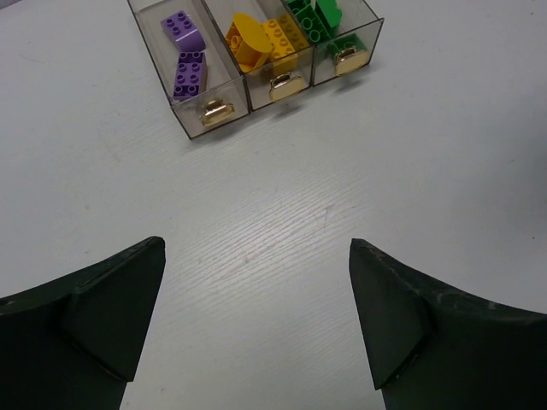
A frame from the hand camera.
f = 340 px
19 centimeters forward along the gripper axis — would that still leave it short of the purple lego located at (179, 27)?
yes
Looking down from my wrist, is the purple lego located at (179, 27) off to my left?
yes
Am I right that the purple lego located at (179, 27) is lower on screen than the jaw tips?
no
